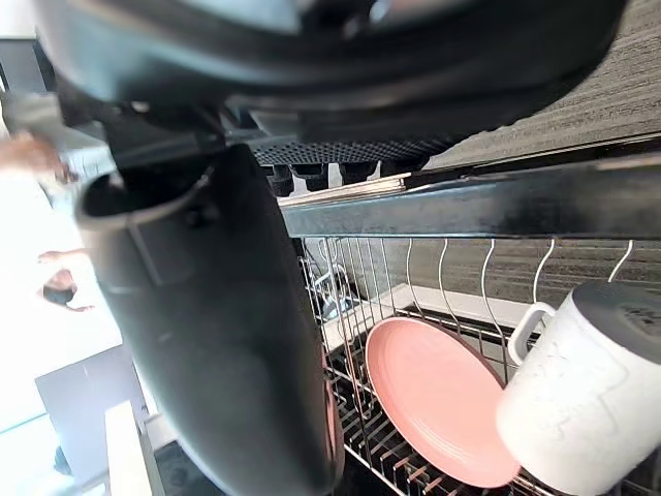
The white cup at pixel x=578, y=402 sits 15.4cm from the camera.
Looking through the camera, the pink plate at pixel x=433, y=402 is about 37.4cm away.
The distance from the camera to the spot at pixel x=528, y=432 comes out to 18.3cm.
